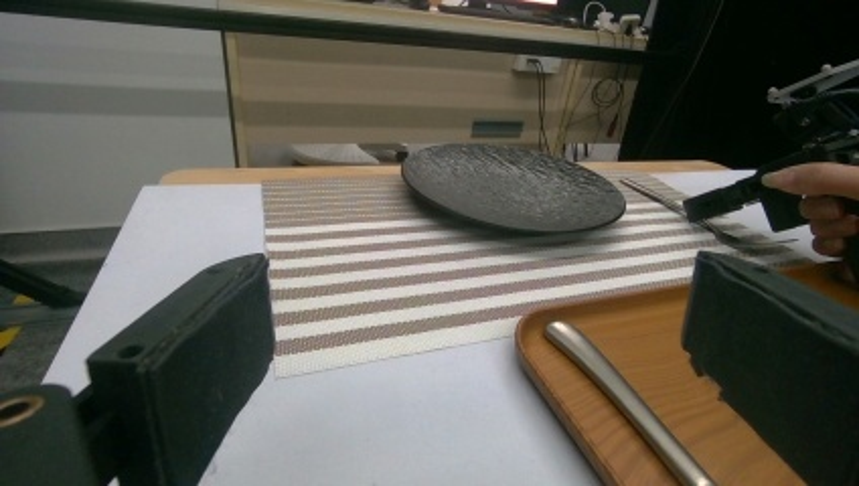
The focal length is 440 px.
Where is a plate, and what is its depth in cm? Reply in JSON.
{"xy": [511, 187], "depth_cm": 43.5}
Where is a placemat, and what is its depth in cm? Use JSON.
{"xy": [402, 280], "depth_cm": 28.8}
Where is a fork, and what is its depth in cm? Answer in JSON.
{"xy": [732, 239], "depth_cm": 40.4}
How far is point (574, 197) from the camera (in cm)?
42.3
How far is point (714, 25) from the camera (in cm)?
128.2
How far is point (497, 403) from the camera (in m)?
0.21
